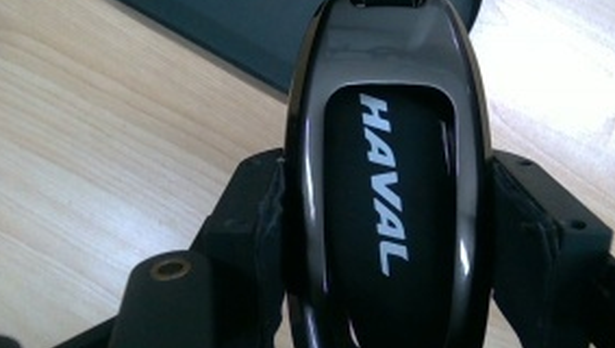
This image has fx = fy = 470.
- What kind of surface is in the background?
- A light wood-grain surface
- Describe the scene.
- A glossy, dark, rounded object with HAVAL in silvery letters is held between two black gripper jaws. Below it is a pale wood-grain surface, with part of a dark, flat object at the top.
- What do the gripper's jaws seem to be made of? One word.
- Plastic
- Any idea how far the point at column 413, row 116 is from the key fob at column 383, row 214?
- 2.0 cm
